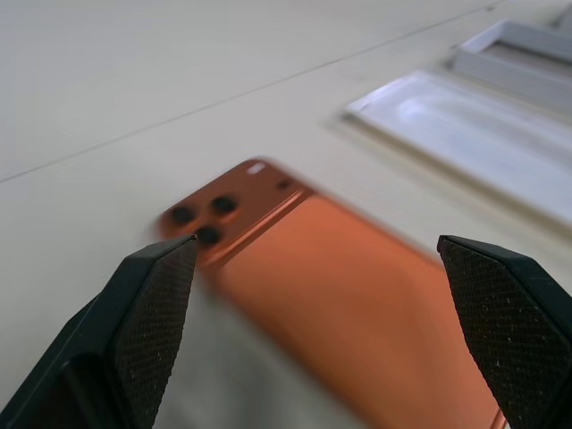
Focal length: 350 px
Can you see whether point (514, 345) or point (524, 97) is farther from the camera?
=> Point (524, 97)
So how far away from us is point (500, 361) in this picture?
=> 73 millimeters
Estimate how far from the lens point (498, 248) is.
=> 84 millimeters
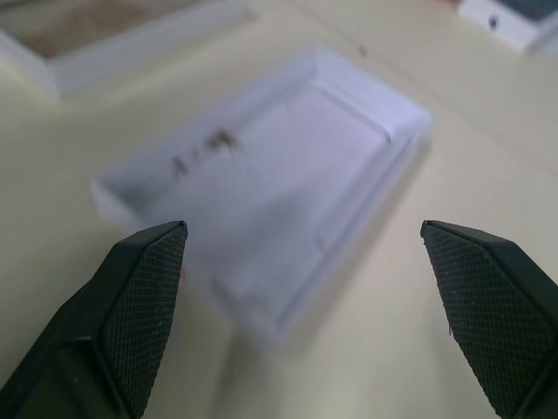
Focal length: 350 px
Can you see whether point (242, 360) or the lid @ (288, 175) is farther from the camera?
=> The lid @ (288, 175)
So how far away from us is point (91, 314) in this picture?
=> 58 millimeters
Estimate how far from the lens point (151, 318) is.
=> 74 millimeters
